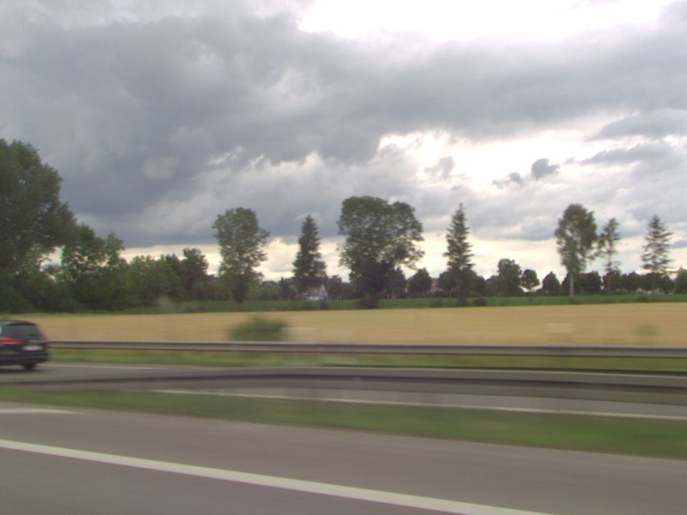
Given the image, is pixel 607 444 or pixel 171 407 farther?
pixel 171 407

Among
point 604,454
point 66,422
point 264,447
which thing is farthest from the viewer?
point 66,422

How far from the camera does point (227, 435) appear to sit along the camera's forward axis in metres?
9.02

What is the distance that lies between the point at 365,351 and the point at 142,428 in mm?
11722

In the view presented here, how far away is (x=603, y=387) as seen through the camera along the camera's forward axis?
8323mm

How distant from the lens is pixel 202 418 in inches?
413

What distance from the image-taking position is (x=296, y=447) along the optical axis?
8160 mm

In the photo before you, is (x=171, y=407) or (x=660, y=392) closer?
(x=660, y=392)

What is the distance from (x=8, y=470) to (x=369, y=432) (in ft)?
14.0

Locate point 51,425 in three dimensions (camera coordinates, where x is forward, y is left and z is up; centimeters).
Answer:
(978, 404, -224)

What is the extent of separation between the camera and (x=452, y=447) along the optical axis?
806cm

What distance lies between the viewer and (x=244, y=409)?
1068 centimetres

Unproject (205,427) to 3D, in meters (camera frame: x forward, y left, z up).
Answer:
(9.67, 1.89, -2.23)

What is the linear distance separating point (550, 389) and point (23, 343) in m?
15.5

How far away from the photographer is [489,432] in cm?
861

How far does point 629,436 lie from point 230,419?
540cm

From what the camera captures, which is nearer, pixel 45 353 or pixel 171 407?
pixel 171 407

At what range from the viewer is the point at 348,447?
317 inches

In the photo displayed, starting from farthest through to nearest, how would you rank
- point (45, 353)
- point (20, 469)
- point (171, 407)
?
point (45, 353), point (171, 407), point (20, 469)

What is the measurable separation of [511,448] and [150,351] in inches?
850

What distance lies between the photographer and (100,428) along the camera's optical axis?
9.64 metres

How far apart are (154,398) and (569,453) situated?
6959mm

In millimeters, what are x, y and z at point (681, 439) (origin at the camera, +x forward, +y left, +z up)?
(7900, -3732, -1935)
